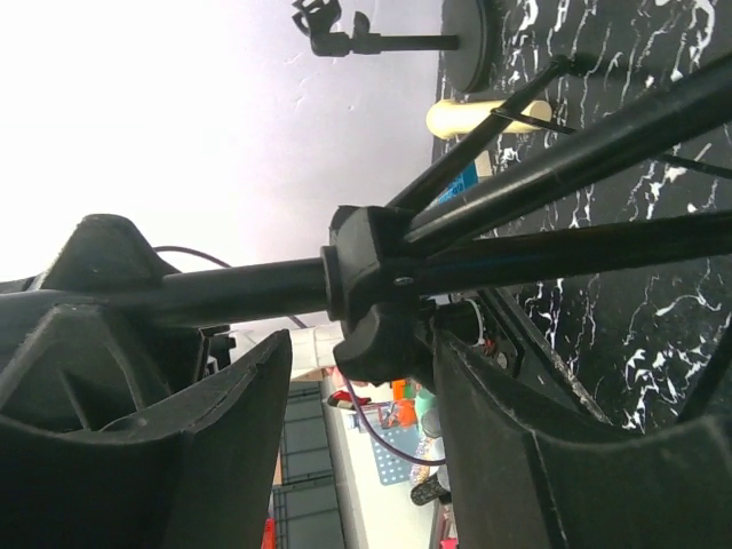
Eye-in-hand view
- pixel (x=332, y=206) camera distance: 815 mm
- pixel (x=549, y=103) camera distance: 406 mm
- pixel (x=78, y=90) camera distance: 633 mm
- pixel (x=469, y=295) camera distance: 639 mm
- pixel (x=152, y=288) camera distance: 142 mm
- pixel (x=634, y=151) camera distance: 96 mm
